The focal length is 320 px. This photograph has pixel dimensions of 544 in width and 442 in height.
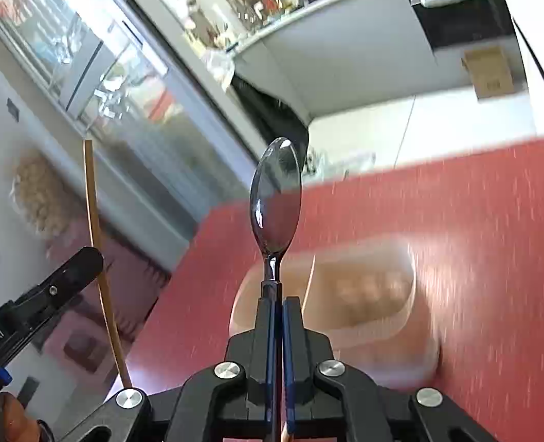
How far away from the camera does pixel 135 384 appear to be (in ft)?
1.535

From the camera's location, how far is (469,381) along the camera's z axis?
8.46 inches

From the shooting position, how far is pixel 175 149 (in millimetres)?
868

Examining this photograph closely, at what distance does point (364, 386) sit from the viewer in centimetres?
6.8

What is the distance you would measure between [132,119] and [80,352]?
4.143 feet

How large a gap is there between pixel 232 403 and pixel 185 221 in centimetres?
125.6

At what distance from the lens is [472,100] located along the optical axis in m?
1.364

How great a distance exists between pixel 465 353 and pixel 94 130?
3.938 ft

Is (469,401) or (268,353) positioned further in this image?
(469,401)

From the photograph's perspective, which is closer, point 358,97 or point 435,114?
point 435,114

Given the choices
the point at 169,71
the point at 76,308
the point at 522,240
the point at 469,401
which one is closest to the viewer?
the point at 469,401

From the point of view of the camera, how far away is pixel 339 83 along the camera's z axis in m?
1.931

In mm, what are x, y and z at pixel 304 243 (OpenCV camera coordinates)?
(50, 35, 490)

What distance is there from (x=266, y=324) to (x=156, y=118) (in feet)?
2.770

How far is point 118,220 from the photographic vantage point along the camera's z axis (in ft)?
4.548

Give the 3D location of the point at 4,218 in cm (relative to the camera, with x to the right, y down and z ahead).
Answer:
(-126.9, -2.1, 110.9)

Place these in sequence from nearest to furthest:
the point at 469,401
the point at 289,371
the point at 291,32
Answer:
1. the point at 289,371
2. the point at 469,401
3. the point at 291,32

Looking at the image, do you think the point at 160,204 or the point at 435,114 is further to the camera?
the point at 435,114

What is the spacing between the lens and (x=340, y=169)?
3.672ft

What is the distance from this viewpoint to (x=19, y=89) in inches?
32.69

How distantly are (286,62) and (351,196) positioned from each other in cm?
180.9

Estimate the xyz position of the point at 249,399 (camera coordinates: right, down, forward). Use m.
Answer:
(-0.006, 0.044, 0.070)

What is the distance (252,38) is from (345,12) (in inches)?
26.36
